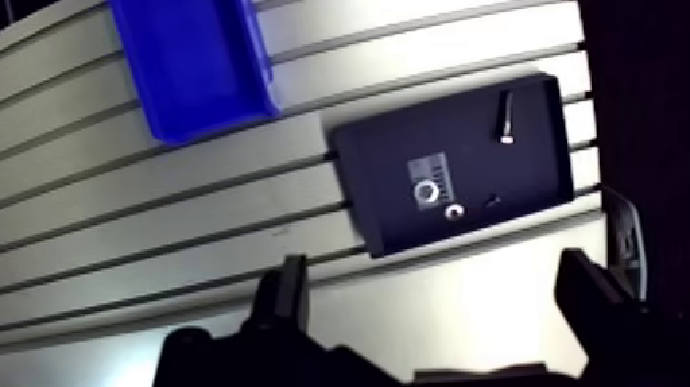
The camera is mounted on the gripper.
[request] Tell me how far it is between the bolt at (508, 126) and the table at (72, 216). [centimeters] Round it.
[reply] 45
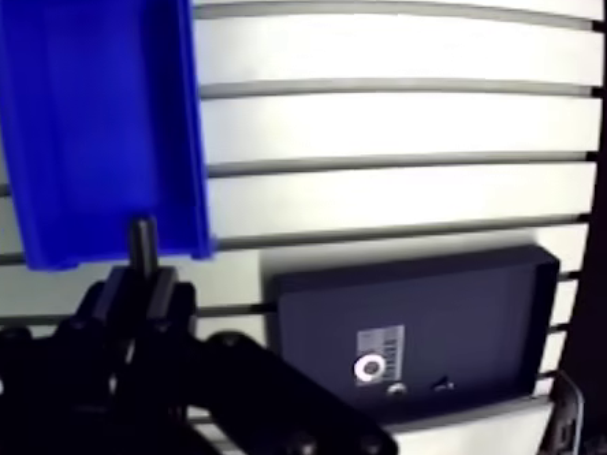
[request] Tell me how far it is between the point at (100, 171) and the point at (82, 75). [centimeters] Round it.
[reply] 6
